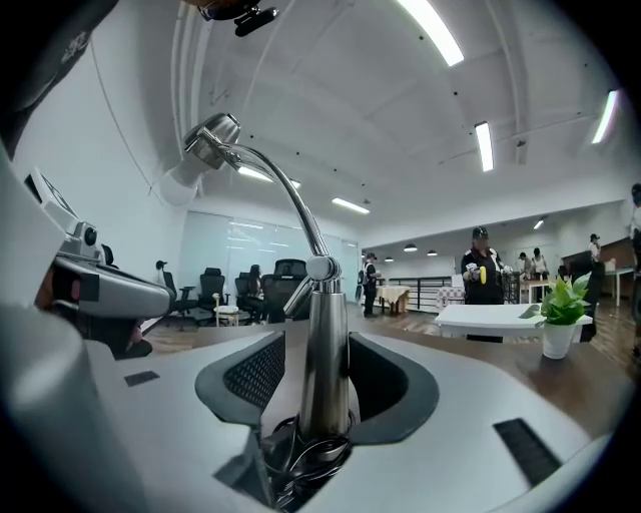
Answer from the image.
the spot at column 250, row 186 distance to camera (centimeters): 329.8
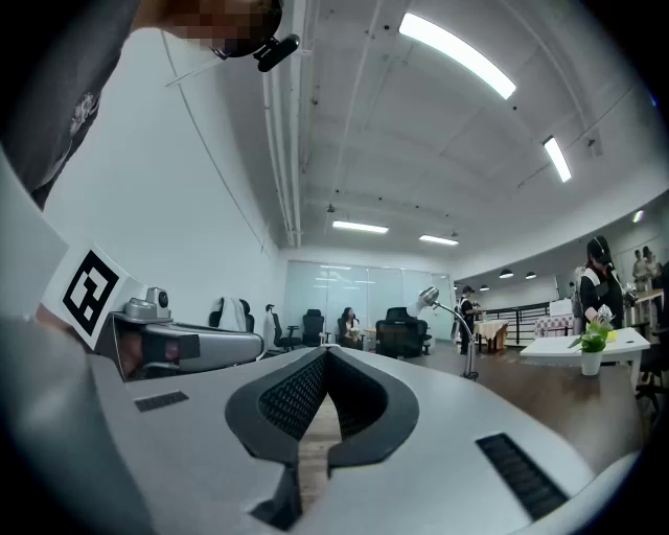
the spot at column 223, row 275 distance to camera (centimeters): 135.1
